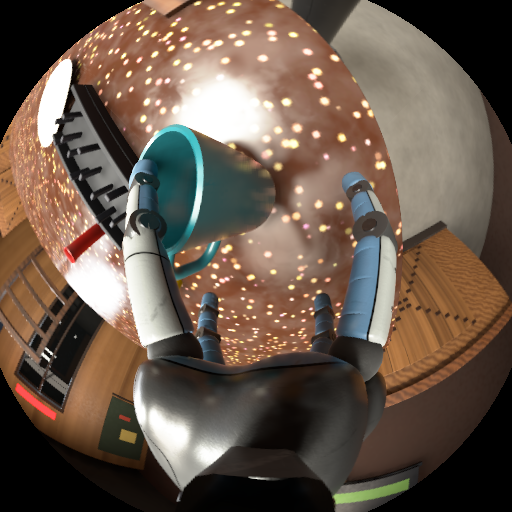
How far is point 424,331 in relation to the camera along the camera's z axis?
502 mm

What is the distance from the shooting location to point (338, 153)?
132 mm

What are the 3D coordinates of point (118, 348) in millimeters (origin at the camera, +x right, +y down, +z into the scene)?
(-2983, 2007, 2385)

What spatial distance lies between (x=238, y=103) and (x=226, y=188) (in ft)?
0.384

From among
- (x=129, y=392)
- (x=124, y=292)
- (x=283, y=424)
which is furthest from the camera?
(x=129, y=392)

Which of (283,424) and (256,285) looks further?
(256,285)

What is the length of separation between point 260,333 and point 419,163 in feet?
4.569

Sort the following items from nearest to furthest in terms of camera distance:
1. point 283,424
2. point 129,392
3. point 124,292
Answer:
point 283,424
point 124,292
point 129,392

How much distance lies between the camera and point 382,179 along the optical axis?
0.137 metres

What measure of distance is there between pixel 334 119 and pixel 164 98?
0.177m

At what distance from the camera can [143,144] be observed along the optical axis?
0.443ft

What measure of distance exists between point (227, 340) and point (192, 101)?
452mm

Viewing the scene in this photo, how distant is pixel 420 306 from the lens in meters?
0.604

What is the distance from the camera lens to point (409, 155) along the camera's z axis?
2.039ft

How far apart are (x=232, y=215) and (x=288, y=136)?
0.108m

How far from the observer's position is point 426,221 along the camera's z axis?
0.848 metres

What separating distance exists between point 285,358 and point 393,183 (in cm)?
21.4

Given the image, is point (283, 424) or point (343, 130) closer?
point (283, 424)

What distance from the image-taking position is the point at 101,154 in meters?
0.121

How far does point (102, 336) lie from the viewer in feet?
7.154

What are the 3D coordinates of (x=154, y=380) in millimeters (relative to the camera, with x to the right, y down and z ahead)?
(-24, 29, 27)

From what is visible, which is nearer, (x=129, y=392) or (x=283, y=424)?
(x=283, y=424)

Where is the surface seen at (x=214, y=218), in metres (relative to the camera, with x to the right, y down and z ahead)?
(-0.020, -0.018, 0.078)
